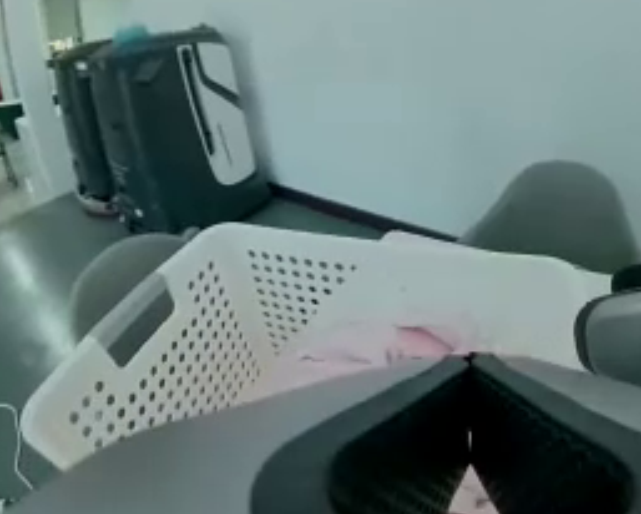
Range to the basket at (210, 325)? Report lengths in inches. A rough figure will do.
Maybe 16 in.
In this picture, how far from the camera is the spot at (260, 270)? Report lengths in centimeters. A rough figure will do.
Roughly 42 cm from the viewpoint.
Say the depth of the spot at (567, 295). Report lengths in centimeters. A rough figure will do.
I'd say 26 cm.
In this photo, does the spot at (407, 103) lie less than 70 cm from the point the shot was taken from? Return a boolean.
False
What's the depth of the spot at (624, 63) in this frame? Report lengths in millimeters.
871 mm.
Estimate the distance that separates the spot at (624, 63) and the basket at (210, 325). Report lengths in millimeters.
Roughly 1394 mm.
